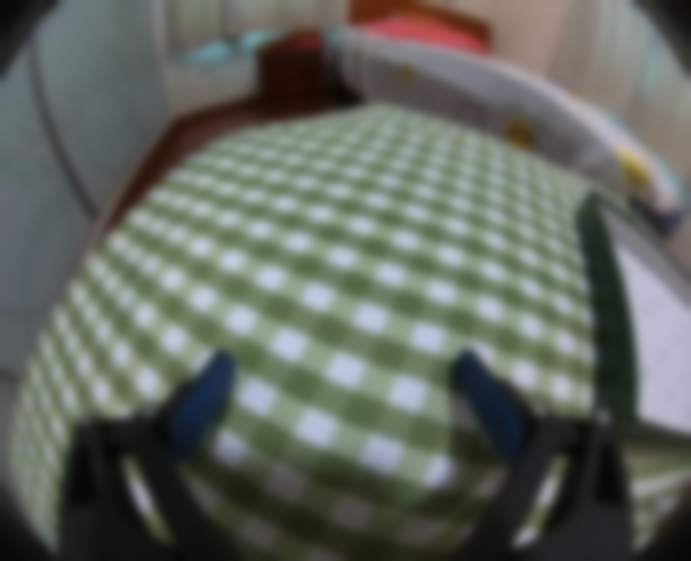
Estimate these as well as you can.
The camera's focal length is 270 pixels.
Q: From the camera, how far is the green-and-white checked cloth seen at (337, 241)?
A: 15.5cm
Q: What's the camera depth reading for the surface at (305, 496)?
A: 7.8cm
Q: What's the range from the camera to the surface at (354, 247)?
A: 15.2cm
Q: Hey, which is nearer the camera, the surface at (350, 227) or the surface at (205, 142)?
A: the surface at (350, 227)
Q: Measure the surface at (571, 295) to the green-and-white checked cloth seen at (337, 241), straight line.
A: 16.3cm
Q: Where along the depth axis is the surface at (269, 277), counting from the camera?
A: 13.9cm
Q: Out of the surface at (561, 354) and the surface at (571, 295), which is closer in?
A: the surface at (561, 354)
